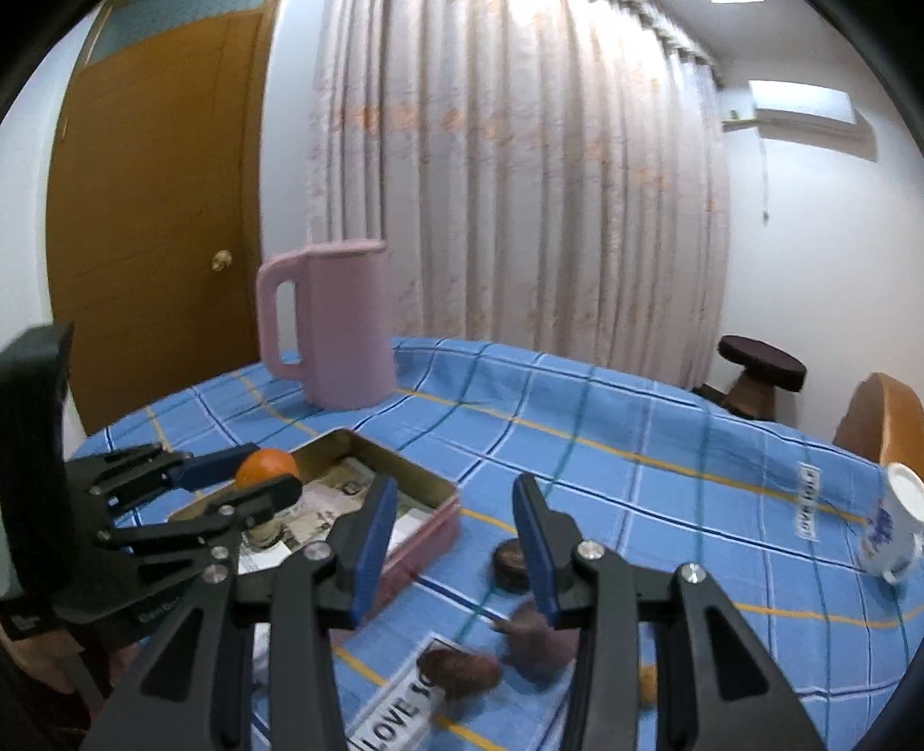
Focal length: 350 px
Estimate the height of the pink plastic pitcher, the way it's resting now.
20.0 cm

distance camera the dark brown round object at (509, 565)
21.6 cm

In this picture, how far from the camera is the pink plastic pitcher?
43.9 cm

